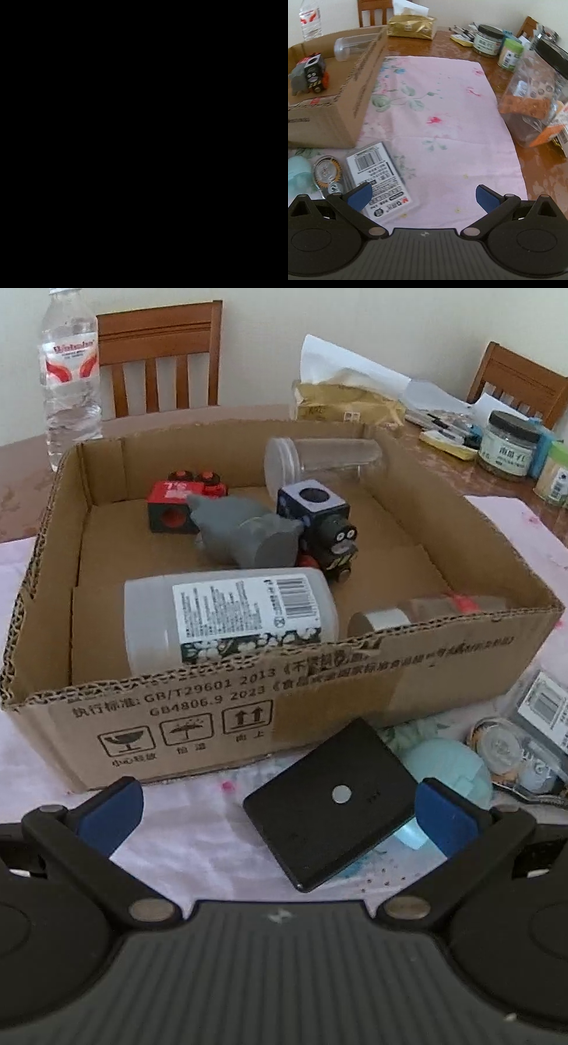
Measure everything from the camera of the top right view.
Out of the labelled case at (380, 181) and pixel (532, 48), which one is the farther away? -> pixel (532, 48)
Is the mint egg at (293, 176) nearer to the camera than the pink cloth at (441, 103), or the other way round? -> mint egg
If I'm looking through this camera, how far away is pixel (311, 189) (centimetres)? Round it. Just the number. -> 15
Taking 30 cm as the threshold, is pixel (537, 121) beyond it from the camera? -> no
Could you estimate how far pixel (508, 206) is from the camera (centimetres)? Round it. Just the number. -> 7
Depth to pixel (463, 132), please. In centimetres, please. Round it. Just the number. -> 21
